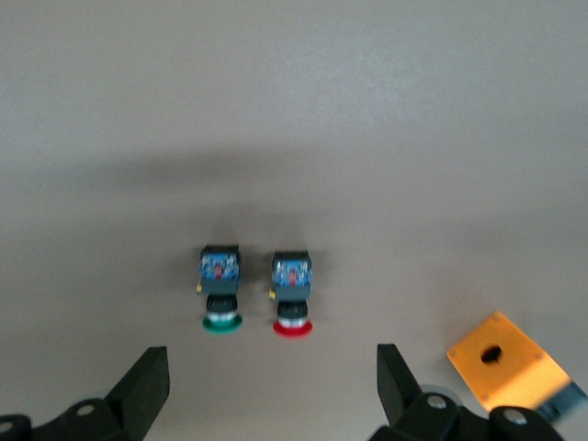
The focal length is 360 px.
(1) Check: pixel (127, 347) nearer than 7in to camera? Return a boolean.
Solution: False
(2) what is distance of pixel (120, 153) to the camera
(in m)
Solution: 0.313m
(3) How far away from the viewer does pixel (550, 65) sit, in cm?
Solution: 30.2cm
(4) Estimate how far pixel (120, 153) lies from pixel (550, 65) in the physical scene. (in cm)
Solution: 38.1cm
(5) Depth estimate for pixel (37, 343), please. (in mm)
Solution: 363mm
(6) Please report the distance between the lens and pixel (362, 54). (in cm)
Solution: 29.5cm
